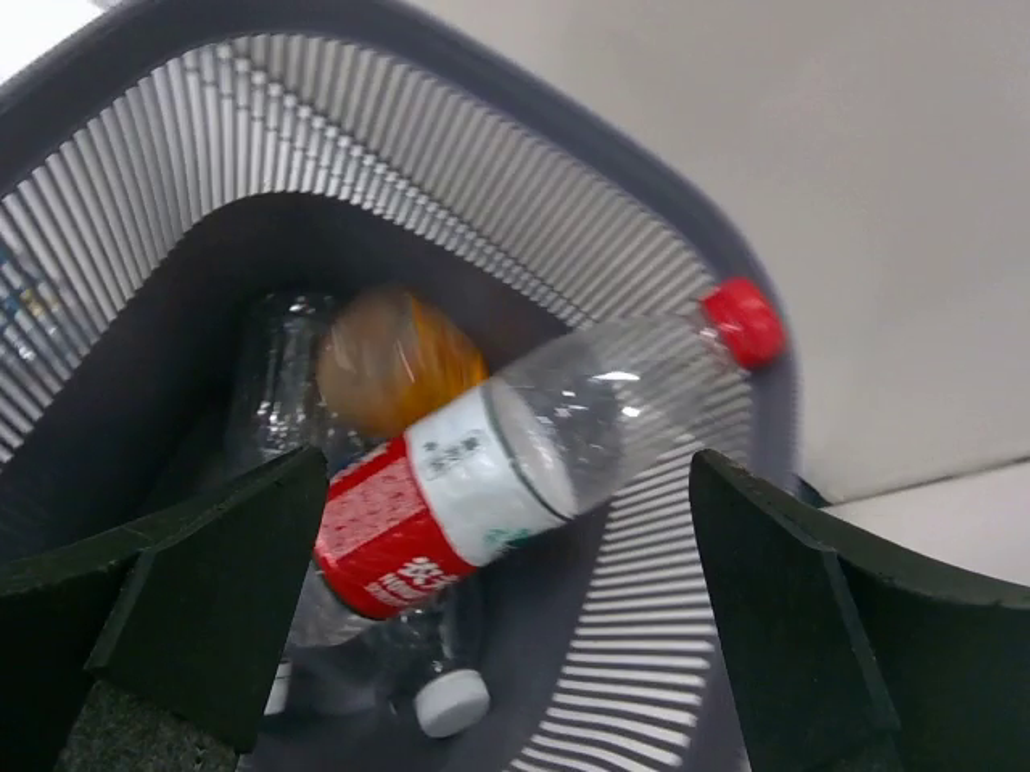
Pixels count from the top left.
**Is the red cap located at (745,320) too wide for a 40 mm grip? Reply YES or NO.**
NO

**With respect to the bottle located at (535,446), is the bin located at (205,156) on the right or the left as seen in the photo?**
Left

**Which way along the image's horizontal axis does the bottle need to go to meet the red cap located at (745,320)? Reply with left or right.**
Right

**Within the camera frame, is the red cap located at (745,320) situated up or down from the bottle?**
Up

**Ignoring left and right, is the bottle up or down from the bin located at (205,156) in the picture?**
Down

